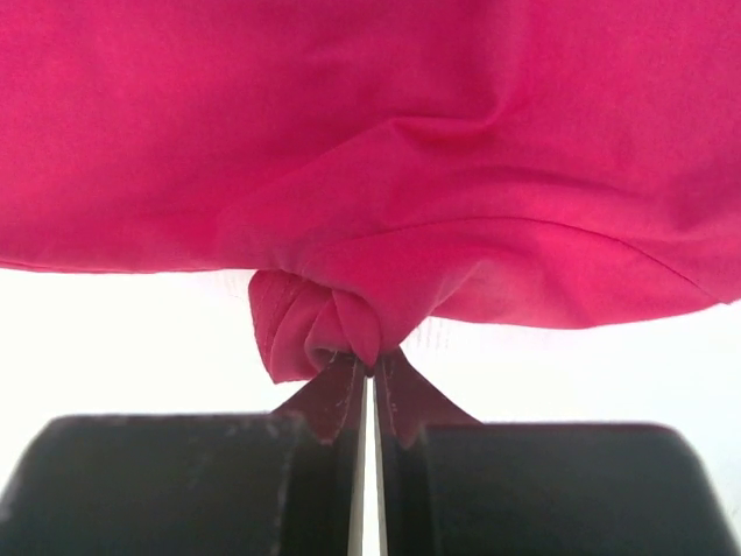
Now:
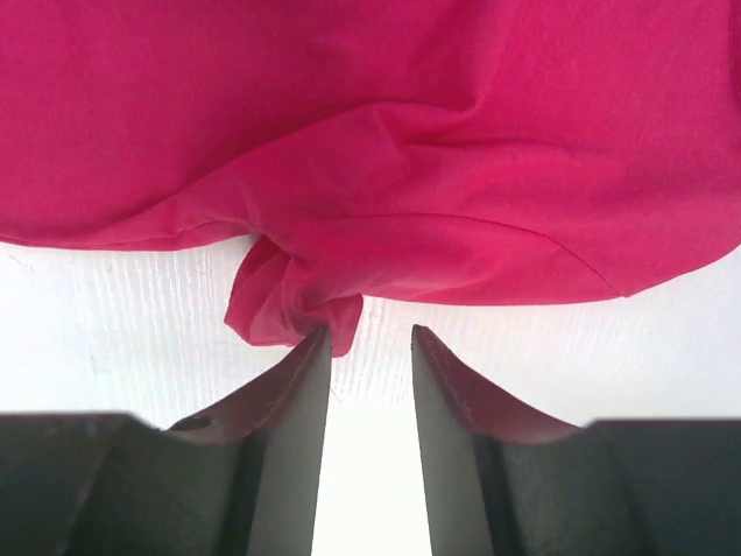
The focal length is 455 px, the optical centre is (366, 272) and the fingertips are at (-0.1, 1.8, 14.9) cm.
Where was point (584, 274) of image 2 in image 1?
[670, 282]
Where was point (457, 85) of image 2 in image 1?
[473, 88]
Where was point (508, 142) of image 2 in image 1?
[541, 147]
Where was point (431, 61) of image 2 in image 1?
[442, 65]
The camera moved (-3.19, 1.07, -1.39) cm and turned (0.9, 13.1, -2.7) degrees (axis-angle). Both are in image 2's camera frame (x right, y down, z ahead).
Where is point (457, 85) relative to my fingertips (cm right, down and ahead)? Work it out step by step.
Same point in image 1: (473, 88)
Lens distortion: small
Corrected for the turn = (473, 88) rotated by (-0.9, -13.1, 2.7) degrees = (375, 104)
Disparity in x = 375 − 457 = -82 px
Pixels from centre = 375 − 366 = 9 px
Depth = (focal length × move right − pixels from centre × move ahead) / disparity = (455 × (-3.19) − 9 × (-1.39)) / (-82) = (-1451.45 − (-12.51)) / (-82) = -1438.94 / (-82) = 17.5 cm
Right of the camera = (x − centre x) × depth / focal length = (457 − 366) × 17.5 / 455 = 3.5 cm
Down from the camera = (y − centre y) × depth / focal length = (85 − 272) × 17.5 / 455 = -7.2 cm
From the fingertips = (right, down, depth) − fingertips = (3.5, -7.2, 17.5) − (-0.1, 1.8, 14.9) = (3.6, -9.0, 2.6) cm
Between the fingers? no
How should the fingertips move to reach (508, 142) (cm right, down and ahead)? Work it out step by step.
Same point in image 1: (541, 147)
Lens distortion: small
Corrected for the turn = (541, 147) rotated by (-0.9, -13.1, 2.7) degrees = (434, 167)
Disparity in x = 434 − 508 = -74 px
Pixels from centre = 434 − 366 = 68 px
Depth = (focal length × move right − pixels from centre × move ahead) / disparity = (455 × (-3.19) − 68 × (-1.39)) / (-74) = (-1451.45 − (-94.52)) / (-74) = -1356.93 / (-74) = 18.3 cm
Right of the camera = (x − centre x) × depth / focal length = (508 − 366) × 18.3 / 455 = 5.7 cm
Down from the camera = (y − centre y) × depth / focal length = (142 − 272) × 18.3 / 455 = -5.2 cm
From the fingertips = (right, down, depth) − fingertips = (5.7, -5.2, 18.3) − (-0.1, 1.8, 14.9) = (5.8, -7.0, 3.4) cm
Between the fingers? no
